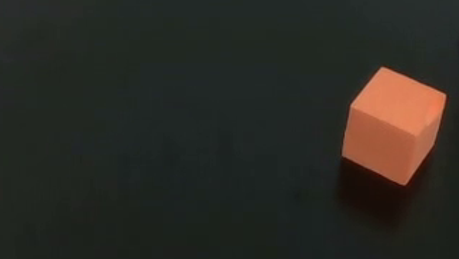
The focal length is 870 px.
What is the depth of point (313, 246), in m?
0.406
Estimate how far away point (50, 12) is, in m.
0.539
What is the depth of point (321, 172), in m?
0.442
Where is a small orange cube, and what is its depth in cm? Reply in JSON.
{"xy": [396, 123], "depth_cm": 42.4}
